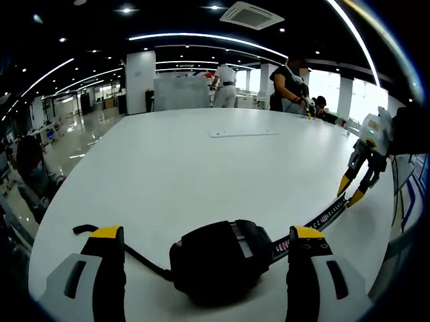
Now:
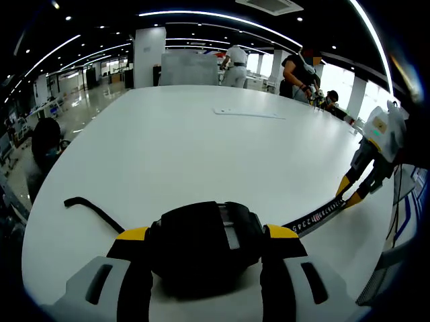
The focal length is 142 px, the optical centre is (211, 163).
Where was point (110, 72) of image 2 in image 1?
[103, 97]
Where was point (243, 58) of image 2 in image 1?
[232, 77]
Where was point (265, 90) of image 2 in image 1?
[256, 106]
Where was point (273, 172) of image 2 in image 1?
[273, 188]
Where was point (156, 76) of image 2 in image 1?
[149, 100]
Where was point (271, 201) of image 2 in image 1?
[274, 215]
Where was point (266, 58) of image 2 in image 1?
[253, 73]
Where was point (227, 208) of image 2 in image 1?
[238, 225]
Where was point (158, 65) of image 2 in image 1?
[150, 89]
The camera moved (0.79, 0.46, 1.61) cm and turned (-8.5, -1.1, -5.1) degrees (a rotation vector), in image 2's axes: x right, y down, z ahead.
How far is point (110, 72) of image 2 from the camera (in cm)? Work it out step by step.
In image 1: (103, 97)
Lens distortion: too large to triangulate
Depth ≈ 353.9 cm
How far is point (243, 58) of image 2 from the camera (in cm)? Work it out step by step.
In image 1: (232, 77)
Lens distortion: too large to triangulate
Depth ≈ 208.5 cm
